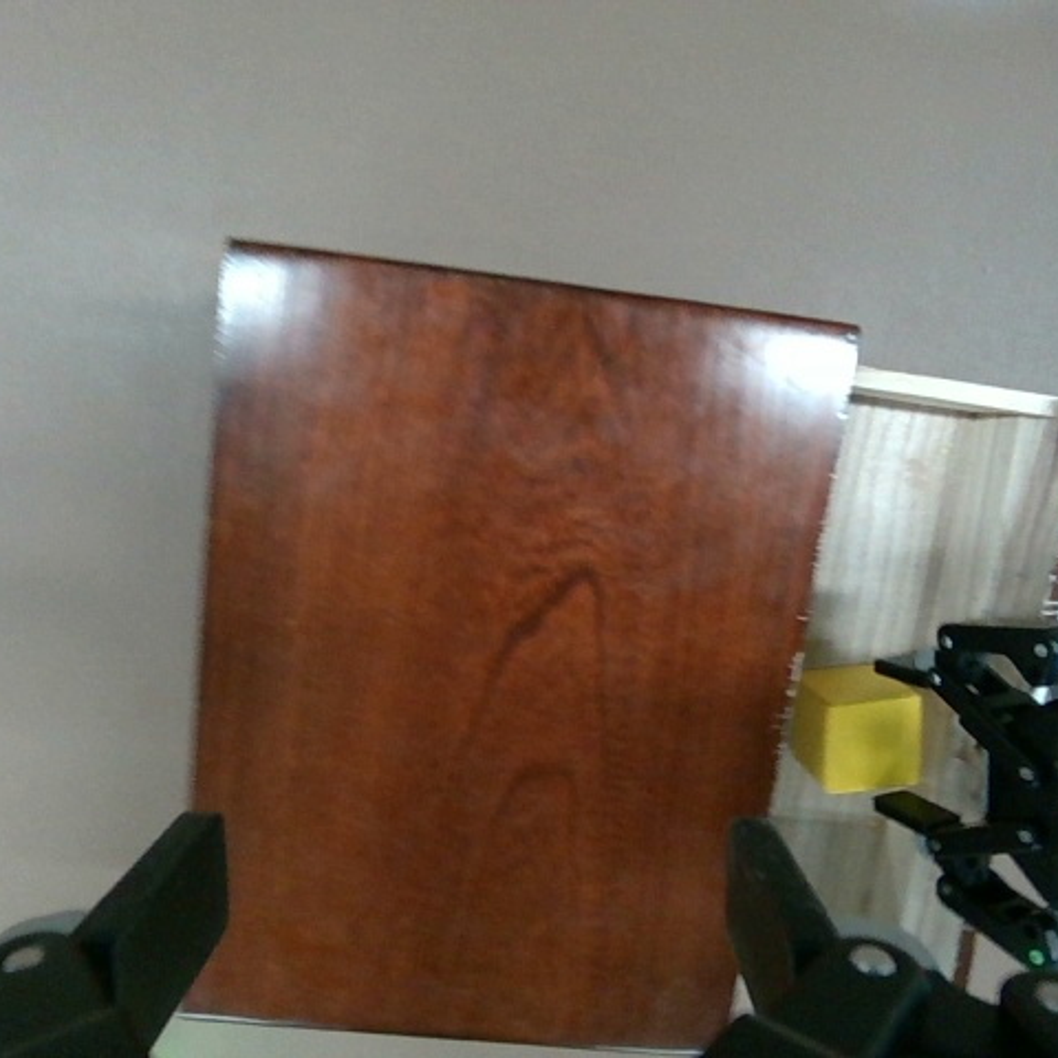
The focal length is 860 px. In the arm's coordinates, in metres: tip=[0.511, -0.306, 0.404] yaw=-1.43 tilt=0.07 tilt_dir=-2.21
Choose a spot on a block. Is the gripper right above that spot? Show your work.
Block: at (858, 721)
Spot straight below the gripper: (481, 621)
Error right in the picture ≈ 0.183 m
Error up in the picture ≈ -0.067 m
Picture right, in the arm's axes = (cos(yaw), sin(yaw)) = (cos(-1.43), sin(-1.43)) = (0.140, -0.990)
Picture up, in the arm's axes = (-sin(yaw), cos(yaw)) = (0.990, 0.140)
Move = error right × picture right + error up × picture up = 0.183 × (0.140, -0.990) + (-0.067) × (0.990, 0.140) = (-0.041, -0.191) m
Goal = tip + move = (0.511, -0.306) + (-0.041, -0.191) = (0.470, -0.497) m
Distance to move = √((-0.041)² + (-0.191)²) = 0.195 m
Lined up (within 0.02 m)? 0.195 ≥ 0.02, so no
